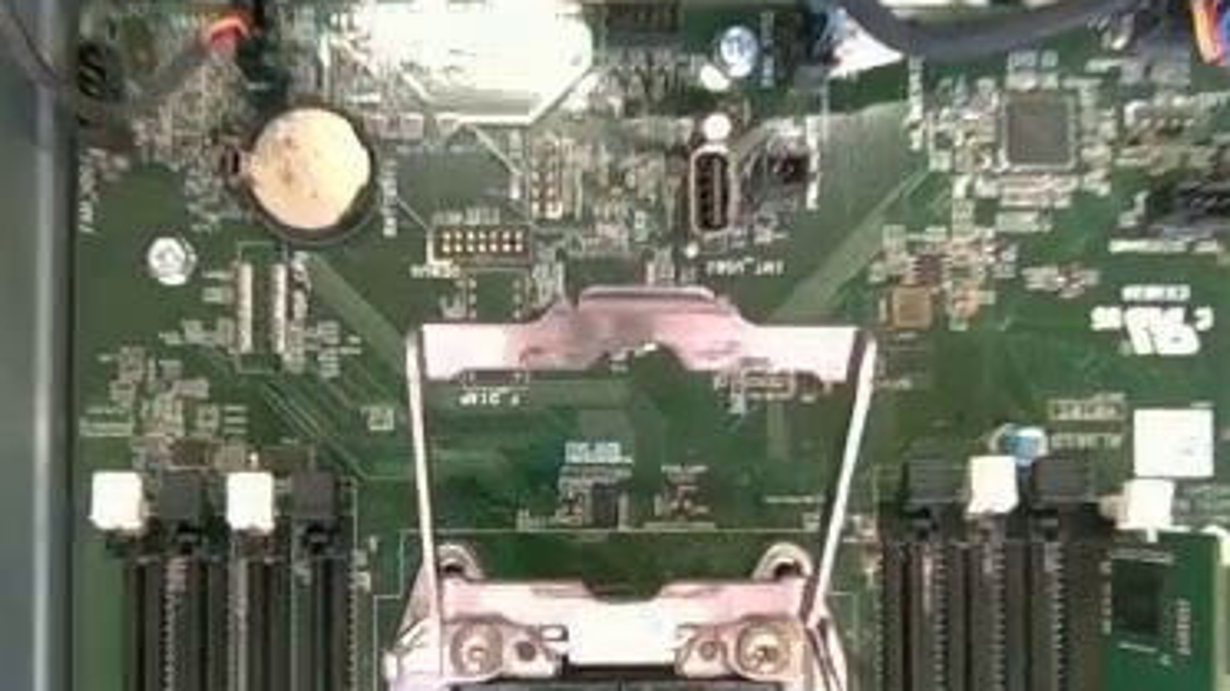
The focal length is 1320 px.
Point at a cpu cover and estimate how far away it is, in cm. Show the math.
Pixel: (649, 342)
Edge pixels: (424, 332), (854, 336)
Size in the image = √((854 - 424)² + (336 - 332)²) = 430 px
Real size ≈ 7.2 cm
Distance = focal length × real size / size in the image = 1320 × 7.2 / 430 = 22.1 cm
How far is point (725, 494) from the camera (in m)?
0.219
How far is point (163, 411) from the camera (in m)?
0.217
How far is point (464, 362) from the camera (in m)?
0.218
